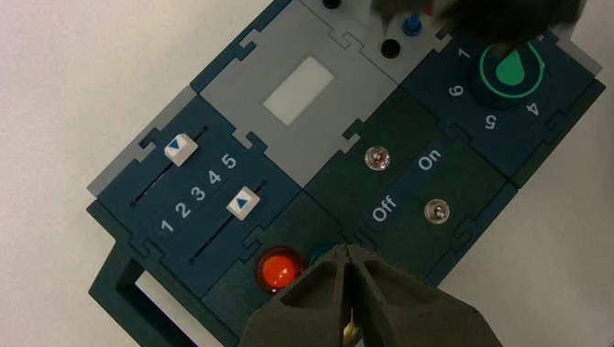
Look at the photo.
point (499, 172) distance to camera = 26.5 centimetres
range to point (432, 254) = 25.6 centimetres
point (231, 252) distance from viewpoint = 26.1 centimetres
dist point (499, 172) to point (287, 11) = 18.6 centimetres
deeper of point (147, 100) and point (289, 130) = point (147, 100)
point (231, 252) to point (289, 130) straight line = 9.0 centimetres
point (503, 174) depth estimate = 26.4 centimetres
